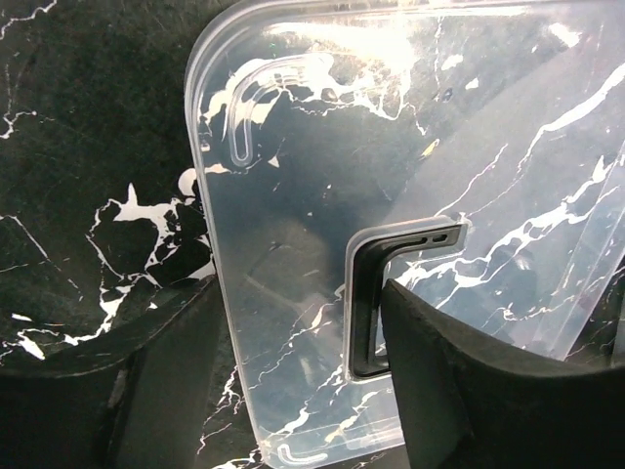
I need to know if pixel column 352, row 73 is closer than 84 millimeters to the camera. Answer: No
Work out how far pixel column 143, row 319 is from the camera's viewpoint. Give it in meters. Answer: Close to 0.098 meters.
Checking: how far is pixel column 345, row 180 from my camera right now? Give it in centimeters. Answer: I'd say 13.7 centimeters.
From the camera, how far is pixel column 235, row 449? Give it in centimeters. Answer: About 22.1 centimeters.
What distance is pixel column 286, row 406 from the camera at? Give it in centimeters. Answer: Roughly 20.8 centimeters from the viewpoint.
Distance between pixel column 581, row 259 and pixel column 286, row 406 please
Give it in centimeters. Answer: Roughly 17.2 centimeters.
